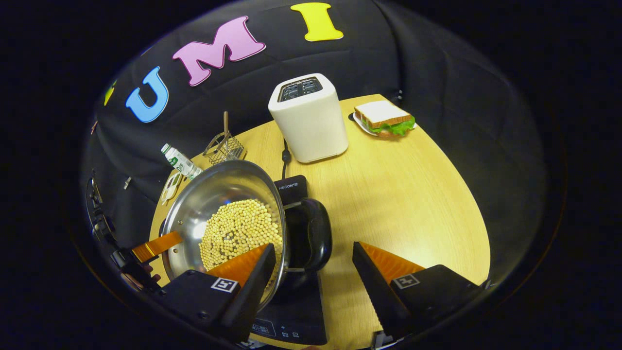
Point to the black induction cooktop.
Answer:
(291, 311)

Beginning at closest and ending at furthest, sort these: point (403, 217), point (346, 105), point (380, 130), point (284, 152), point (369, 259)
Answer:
1. point (369, 259)
2. point (403, 217)
3. point (380, 130)
4. point (284, 152)
5. point (346, 105)

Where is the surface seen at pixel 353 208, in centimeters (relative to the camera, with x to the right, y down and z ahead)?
(7.1, 5.5, 25.3)

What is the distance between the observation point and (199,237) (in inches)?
9.45

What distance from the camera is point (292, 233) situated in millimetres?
210

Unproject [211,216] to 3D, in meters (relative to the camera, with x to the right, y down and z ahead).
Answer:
(-0.209, 0.086, 0.268)

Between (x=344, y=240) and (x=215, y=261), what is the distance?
23.9 cm

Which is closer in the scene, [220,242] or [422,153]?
[220,242]

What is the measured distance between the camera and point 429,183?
0.739ft

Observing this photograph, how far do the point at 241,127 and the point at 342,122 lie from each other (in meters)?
0.595

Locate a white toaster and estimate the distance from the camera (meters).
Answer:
[308, 119], 0.248 meters

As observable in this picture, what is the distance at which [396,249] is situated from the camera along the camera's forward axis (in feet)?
0.608

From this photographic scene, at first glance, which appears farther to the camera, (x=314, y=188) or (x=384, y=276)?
(x=314, y=188)

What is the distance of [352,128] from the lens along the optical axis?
0.374 m

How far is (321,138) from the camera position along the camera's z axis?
286 mm

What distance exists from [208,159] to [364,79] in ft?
2.684

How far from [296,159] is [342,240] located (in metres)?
0.235

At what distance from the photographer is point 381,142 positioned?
1.045ft

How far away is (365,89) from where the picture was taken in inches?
23.78
